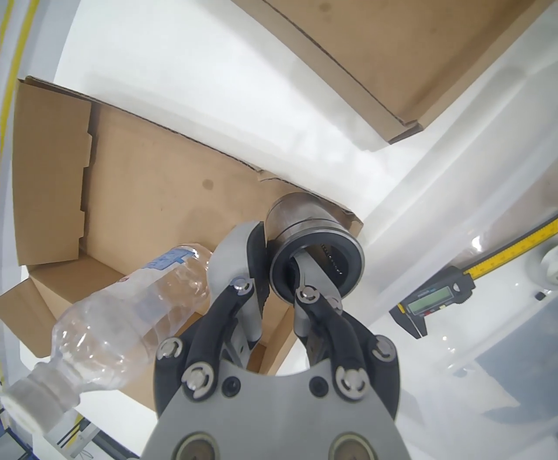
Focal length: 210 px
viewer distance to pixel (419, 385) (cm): 24.3
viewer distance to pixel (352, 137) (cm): 18.3
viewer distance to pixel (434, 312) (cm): 21.4
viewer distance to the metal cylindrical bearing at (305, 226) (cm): 11.2
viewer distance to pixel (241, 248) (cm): 10.8
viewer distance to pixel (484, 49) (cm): 10.7
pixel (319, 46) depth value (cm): 11.5
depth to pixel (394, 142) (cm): 16.6
